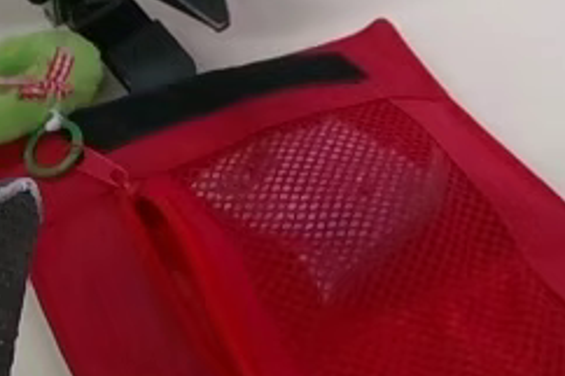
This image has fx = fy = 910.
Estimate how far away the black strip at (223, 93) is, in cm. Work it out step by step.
True size ≈ 10.8 cm
Edge pixels: (82, 132), (345, 60)
Size in pixels = √((345 − 82)² + (132 − 60)²) = 273 px
Depth = focal length × true size / size in pixels = 910 × 10.8 / 273 = 36.0 cm
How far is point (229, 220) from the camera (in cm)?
29.6
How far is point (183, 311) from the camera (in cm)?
27.4
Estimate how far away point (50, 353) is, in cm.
27.0
